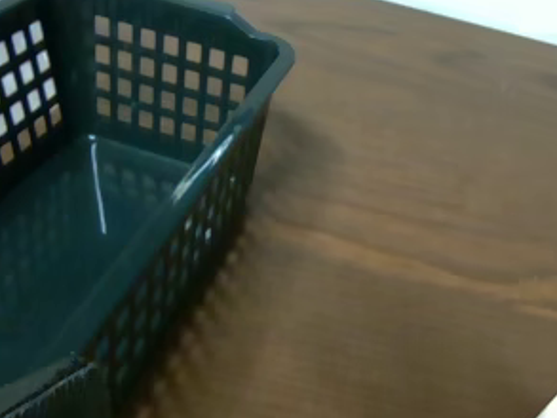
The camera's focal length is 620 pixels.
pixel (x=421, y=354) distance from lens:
10.7 in
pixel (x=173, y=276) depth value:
9.6 in
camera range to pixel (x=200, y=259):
10.8 in
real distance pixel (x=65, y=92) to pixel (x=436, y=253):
8.2 in
